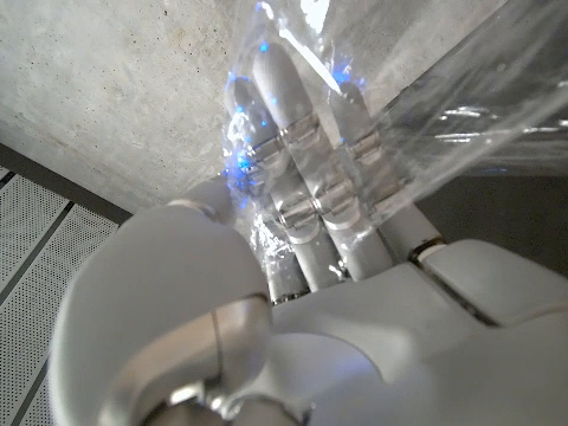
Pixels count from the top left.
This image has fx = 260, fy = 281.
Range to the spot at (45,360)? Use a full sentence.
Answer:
The distance from the camera to the spot at (45,360) is 905 millimetres.
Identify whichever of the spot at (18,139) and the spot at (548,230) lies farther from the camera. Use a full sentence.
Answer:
Of the spot at (18,139) and the spot at (548,230), the one sitting further away is the spot at (18,139).
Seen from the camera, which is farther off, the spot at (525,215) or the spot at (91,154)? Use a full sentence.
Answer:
Comparing the spot at (91,154) and the spot at (525,215), the more distant object is the spot at (91,154).
